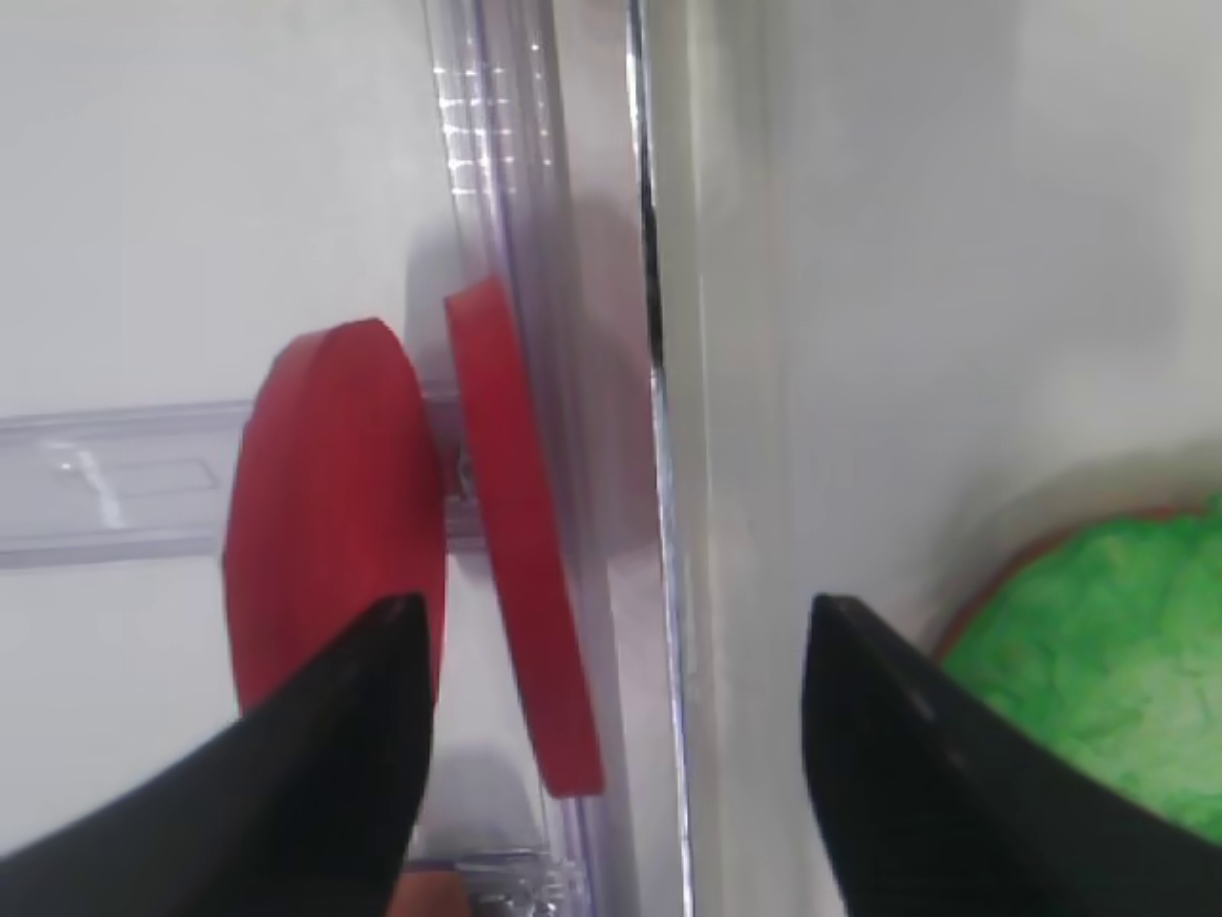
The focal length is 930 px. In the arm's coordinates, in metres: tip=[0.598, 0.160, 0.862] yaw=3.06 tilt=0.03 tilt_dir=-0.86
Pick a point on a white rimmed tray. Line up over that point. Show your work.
White rimmed tray: at (802, 287)
Spot straight below the gripper: (622, 422)
Gap right in the image ≈ 0.035 m
Gap up in the image ≈ 0.029 m
Image right, in the arm's axes = (cos(yaw), sin(yaw)) = (cos(3.06), sin(3.06)) = (-0.997, 0.082)
Image up, in the arm's axes = (-sin(yaw), cos(yaw)) = (-0.082, -0.997)
Move = gap right · image right + gap up · image up = 0.035 · (-0.997, 0.082) + 0.029 · (-0.082, -0.997) = (-0.037, -0.026) m
Target = tip + move = (0.598, 0.160) + (-0.037, -0.026) = (0.561, 0.134) m
Distance to move = √((-0.037)² + (-0.026)²) = 0.045 m
Lined up before the move (within 0.02 m)? 0.045 ≥ 0.02, so no
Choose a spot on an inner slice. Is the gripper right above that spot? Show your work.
Inner slice: at (526, 554)
Spot straight below the gripper: (622, 422)
Gap right in the image ≈ -0.011 m
Gap up in the image ≈ 0.014 m, ignoring height (the point only appears below the landing spot because of the viewpoint)
Image right, in the arm's axes = (cos(yaw), sin(yaw)) = (cos(3.06), sin(3.06)) = (-0.997, 0.082)
Image up, in the arm's axes = (-sin(yaw), cos(yaw)) = (-0.082, -0.997)
Move = gap right · image right + gap up · image up = -0.011 · (-0.997, 0.082) + 0.014 · (-0.082, -0.997) = (0.010, -0.015) m
Target = tip + move = (0.598, 0.160) + (0.010, -0.015) = (0.608, 0.145) m
Distance to move = √(0.010² + (-0.015)²) = 0.018 m
Lined up (within 0.02 m)? 0.018 < 0.02, so yes
